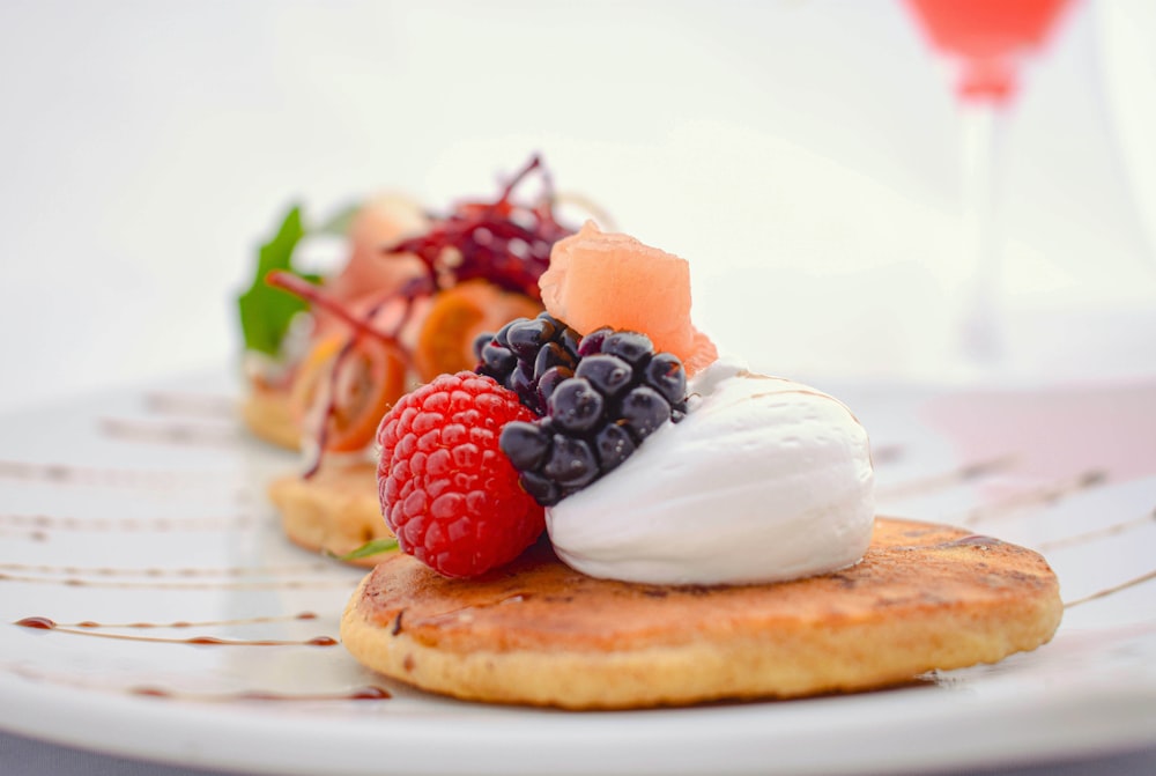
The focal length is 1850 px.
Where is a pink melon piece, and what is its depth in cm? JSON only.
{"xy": [624, 293], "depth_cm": 24.3}
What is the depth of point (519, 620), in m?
0.22
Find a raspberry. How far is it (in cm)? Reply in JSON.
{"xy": [456, 475], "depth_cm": 23.7}
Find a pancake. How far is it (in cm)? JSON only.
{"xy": [705, 628], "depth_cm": 21.8}
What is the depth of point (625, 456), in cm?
23.4
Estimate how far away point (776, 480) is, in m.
0.23
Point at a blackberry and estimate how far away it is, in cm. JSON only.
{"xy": [595, 414], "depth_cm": 22.9}
